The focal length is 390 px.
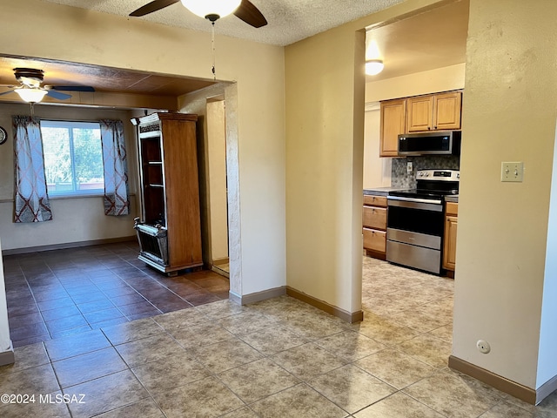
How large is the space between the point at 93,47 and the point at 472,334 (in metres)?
3.18

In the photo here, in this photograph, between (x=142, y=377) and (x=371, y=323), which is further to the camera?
(x=371, y=323)

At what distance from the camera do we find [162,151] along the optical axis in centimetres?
465

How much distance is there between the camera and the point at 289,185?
384cm

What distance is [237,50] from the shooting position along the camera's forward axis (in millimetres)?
3488

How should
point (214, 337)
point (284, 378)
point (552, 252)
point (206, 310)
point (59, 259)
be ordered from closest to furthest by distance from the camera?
point (552, 252)
point (284, 378)
point (214, 337)
point (206, 310)
point (59, 259)

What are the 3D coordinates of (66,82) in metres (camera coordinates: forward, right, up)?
(4.73, -2.56, 1.53)

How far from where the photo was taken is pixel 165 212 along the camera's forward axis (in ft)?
15.5

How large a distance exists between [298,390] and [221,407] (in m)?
0.46

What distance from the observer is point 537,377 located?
2141 mm

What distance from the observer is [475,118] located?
228cm

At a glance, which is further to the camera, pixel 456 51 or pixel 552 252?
pixel 456 51

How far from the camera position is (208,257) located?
508 cm

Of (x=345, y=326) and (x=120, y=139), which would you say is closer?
(x=345, y=326)

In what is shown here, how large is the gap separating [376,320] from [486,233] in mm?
1376

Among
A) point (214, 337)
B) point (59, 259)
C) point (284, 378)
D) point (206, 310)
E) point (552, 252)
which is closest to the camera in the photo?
point (552, 252)

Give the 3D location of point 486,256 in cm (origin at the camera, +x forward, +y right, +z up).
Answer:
(229, 122, -28)

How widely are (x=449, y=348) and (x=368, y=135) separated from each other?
3.85 meters

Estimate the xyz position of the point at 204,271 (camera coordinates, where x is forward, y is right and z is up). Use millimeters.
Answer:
(5023, -955, -798)

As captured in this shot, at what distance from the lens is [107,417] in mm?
2086

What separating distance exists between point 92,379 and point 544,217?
2.78m

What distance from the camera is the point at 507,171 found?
84.4 inches

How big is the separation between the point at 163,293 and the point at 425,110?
376cm
